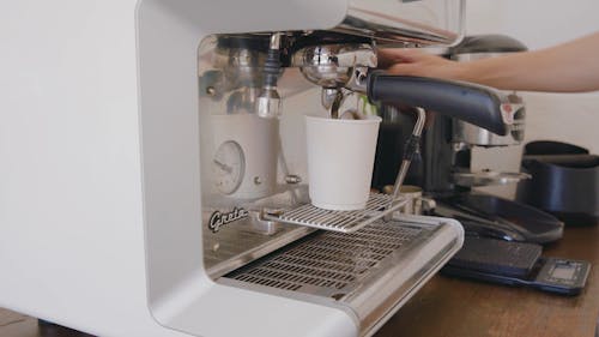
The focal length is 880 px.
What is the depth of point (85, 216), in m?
0.81
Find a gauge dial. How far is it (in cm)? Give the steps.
Pixel: (229, 167)
Edge pixels: (227, 193), (230, 140)
Size in the image = √((230 - 227)² + (193 - 140)²) = 53 px
Real size ≈ 5.3 cm
Distance = focal length × real size / size in the image = 880 × 5.3 / 53 = 88.0 cm
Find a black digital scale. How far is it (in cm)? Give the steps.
Pixel: (518, 266)
Edge pixels: (454, 257), (586, 277)
Size in the image = √((586 - 454)² + (277 - 257)²) = 134 px
Real size ≈ 17.0 cm
Distance = focal length × real size / size in the image = 880 × 17.0 / 134 = 111.6 cm
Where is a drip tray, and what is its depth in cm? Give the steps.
Pixel: (330, 260)
Edge pixels: (229, 277), (428, 234)
Size in the image = √((428 - 229)² + (277 - 234)²) = 204 px
Real size ≈ 21.4 cm
Distance = focal length × real size / size in the image = 880 × 21.4 / 204 = 92.3 cm
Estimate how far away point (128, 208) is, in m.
0.77
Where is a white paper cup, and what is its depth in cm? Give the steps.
Pixel: (340, 161)
Edge pixels: (337, 209), (344, 120)
Size in the image = √((344 - 337)² + (209 - 120)²) = 89 px
Real size ≈ 9.0 cm
Distance = focal length × real size / size in the image = 880 × 9.0 / 89 = 89.0 cm
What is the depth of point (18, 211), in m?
0.85
